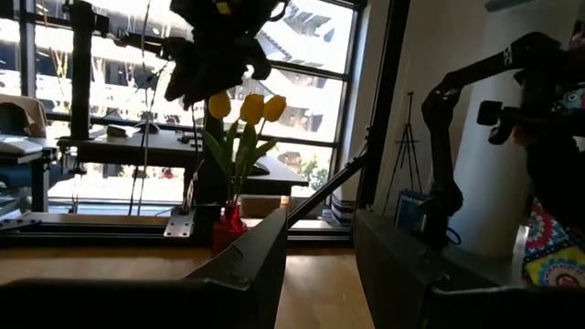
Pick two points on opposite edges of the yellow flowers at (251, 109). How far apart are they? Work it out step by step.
Physical size ≈ 4.7 cm
Edge pixels: (250, 123), (254, 94)
Size in pixels = √((254 − 250)² + (123 − 94)²) = 29 px
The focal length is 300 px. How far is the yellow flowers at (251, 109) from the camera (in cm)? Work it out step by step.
Depth = focal length × physical size / size in pixels = 300 × 4.7 / 29 = 48.6 cm
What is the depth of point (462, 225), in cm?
296.7
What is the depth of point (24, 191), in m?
2.21
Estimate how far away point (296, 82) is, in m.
3.42
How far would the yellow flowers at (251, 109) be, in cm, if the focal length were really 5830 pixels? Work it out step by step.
Depth = focal length × physical size / size in pixels = 5830 × 4.7 / 29 = 944.9 cm
